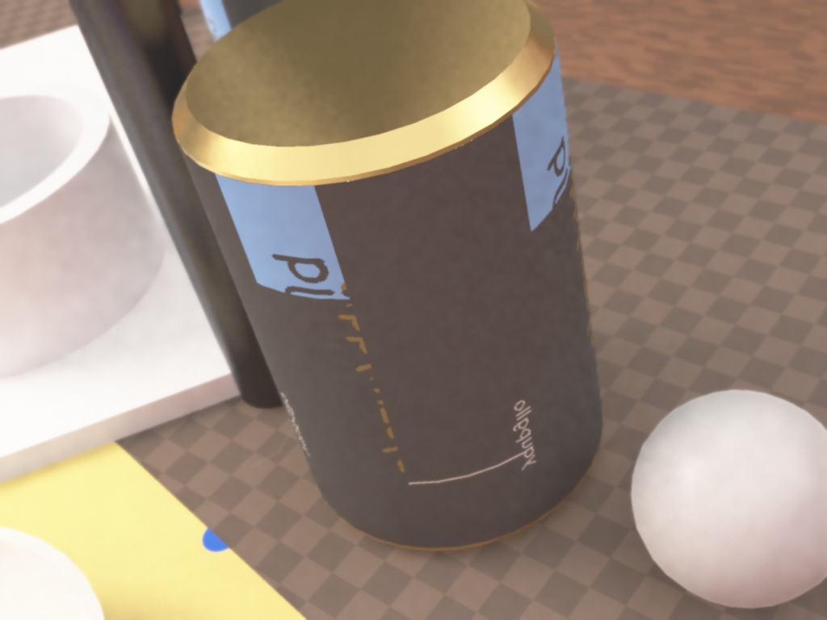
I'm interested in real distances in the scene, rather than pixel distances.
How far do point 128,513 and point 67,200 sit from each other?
89 mm

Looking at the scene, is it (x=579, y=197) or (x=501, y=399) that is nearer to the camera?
(x=501, y=399)

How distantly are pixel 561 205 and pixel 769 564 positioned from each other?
0.251 ft

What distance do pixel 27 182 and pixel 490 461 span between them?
0.722 feet

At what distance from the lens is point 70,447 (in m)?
0.289

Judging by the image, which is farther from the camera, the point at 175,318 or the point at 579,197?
the point at 579,197

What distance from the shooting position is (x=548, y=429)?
224mm

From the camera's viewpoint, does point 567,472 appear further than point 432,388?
Yes

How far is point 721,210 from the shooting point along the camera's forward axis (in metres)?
0.315

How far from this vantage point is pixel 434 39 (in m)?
0.193

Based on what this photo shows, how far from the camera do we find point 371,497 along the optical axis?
23.1 cm

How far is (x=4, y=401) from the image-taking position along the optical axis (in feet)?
0.986

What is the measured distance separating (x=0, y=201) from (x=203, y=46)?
14.9cm

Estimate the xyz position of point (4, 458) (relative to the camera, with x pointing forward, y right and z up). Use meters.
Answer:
(0.284, -0.111, -0.040)

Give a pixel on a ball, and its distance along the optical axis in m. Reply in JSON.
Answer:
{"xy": [736, 498], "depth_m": 0.191}

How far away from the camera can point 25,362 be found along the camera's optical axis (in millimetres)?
306

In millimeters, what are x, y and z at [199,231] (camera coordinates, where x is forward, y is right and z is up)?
(249, -51, 19)

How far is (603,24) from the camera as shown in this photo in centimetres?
200.6
